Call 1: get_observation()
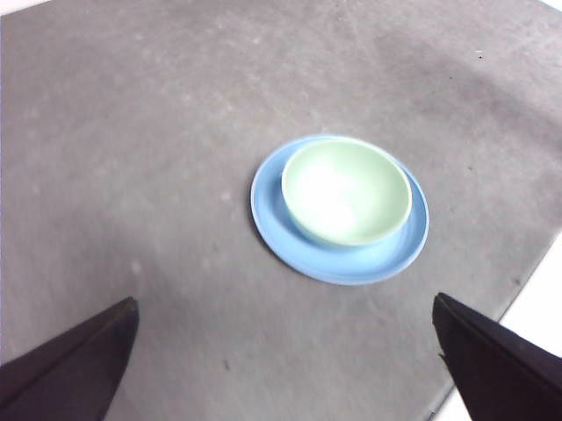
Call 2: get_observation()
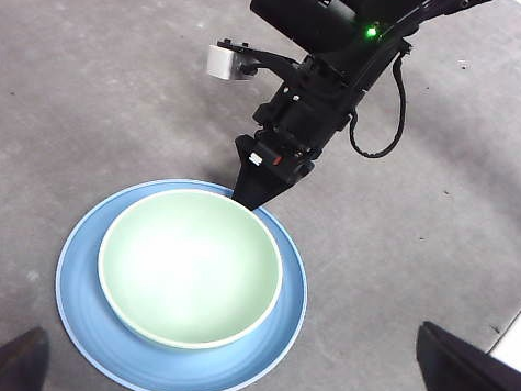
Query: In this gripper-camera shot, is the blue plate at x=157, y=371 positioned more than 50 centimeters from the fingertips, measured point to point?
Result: no
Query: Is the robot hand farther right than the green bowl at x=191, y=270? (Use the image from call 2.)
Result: yes
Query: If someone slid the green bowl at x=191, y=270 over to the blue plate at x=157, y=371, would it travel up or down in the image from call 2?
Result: down
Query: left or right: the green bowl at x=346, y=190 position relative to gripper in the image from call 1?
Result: right
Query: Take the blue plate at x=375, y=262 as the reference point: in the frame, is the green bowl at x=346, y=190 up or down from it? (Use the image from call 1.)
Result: up
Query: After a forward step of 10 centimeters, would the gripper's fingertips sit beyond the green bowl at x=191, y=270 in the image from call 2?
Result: no
